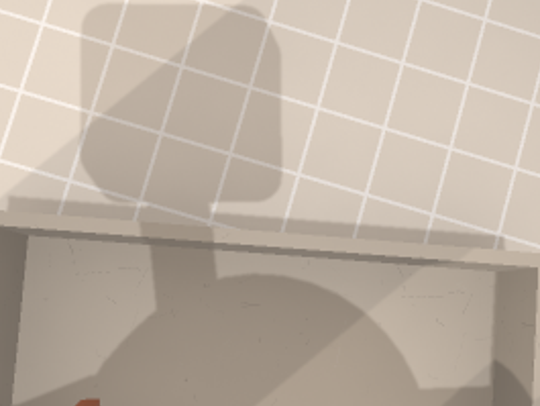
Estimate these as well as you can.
<question>Taking 20 centimetres as the threshold, is the surface at (74, 396) beyond it from the camera?</question>
<answer>Nope</answer>
<question>Seen from the camera, which is farther off, the surface at (9, 249) or the surface at (265, 137)?</question>
<answer>The surface at (265, 137)</answer>
<question>Tell me the distance from the camera to the surface at (117, 143). Report lengths in cm.</question>
<answer>15.1 centimetres</answer>
<question>Judge whether the surface at (369, 378) lies more than 7 centimetres away from the camera.</question>
<answer>Yep</answer>
<question>I want to know how far the surface at (149, 266) is from the camera. Report lengths in cm.</question>
<answer>14.3 centimetres</answer>
<question>Between the surface at (117, 143) and the surface at (516, 203), how far is it? Report lengths in cm.</question>
<answer>11.1 centimetres</answer>
<question>Distance from the surface at (369, 378) to the surface at (9, 249)? Report lengths in cm.</question>
<answer>9.5 centimetres</answer>
